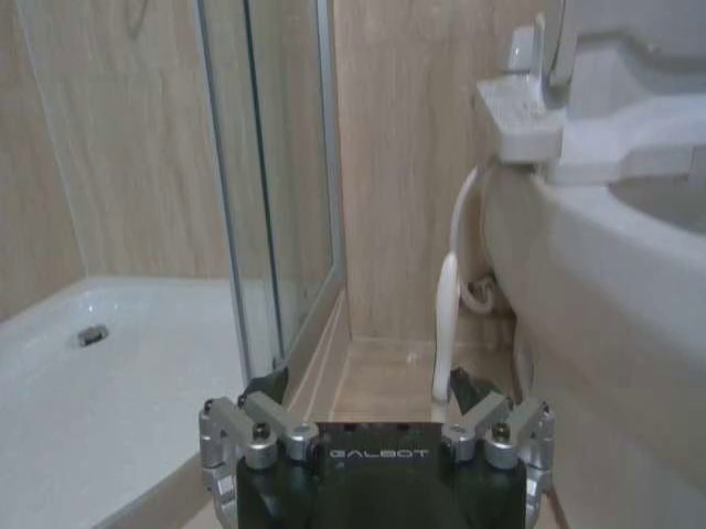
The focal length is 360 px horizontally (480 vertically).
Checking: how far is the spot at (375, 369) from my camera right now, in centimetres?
86.4 centimetres.
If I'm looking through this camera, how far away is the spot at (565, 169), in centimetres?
49.1 centimetres.
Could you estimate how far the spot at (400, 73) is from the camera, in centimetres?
80.5 centimetres.
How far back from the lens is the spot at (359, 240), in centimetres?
89.1 centimetres.
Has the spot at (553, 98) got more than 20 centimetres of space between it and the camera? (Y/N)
Y.
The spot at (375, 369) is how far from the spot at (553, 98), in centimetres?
55.9 centimetres.
